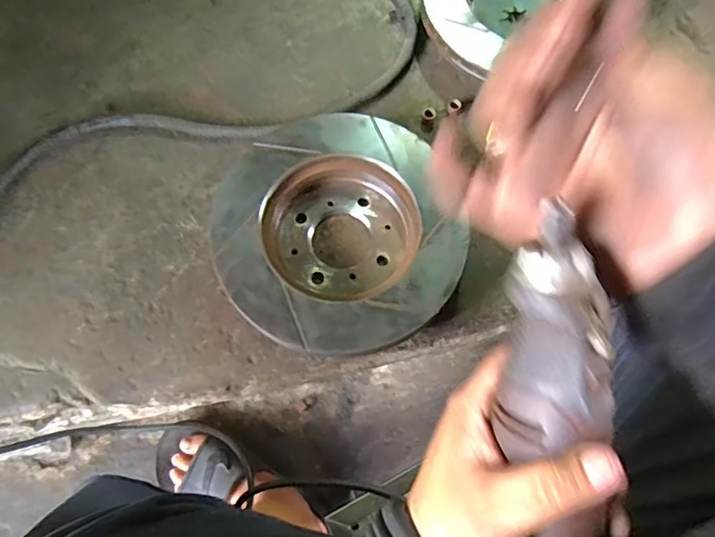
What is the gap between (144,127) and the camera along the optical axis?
1.997 feet

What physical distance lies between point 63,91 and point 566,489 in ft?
2.21

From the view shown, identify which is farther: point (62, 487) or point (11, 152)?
point (62, 487)

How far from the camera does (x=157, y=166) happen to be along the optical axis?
59.9 cm

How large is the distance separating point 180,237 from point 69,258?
11.6 centimetres

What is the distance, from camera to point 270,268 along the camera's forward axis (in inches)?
20.23

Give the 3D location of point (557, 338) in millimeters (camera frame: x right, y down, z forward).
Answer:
(76, 26, 196)

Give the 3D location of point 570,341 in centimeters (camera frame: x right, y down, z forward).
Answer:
(7.9, 2.7, 19.3)

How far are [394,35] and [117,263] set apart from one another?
428 millimetres

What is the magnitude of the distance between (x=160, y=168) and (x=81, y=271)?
0.456 ft

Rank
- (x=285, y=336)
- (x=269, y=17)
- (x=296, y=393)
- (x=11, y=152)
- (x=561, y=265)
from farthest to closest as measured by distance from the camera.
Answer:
(x=296, y=393), (x=269, y=17), (x=11, y=152), (x=285, y=336), (x=561, y=265)

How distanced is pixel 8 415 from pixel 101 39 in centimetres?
44.3

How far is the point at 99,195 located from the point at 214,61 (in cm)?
21.0

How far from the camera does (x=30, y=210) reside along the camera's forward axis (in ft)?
1.90

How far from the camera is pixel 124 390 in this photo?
516 millimetres

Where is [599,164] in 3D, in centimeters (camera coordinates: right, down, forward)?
(9.7, -4.2, 21.1)

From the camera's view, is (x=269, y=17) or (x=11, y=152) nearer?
(x=11, y=152)

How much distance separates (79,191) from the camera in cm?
58.9

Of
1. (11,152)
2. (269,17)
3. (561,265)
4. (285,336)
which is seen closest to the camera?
(561,265)

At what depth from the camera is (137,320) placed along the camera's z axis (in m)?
0.54

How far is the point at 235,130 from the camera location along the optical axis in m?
0.62

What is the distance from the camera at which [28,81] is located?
63.5cm

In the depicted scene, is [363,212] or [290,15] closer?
[363,212]
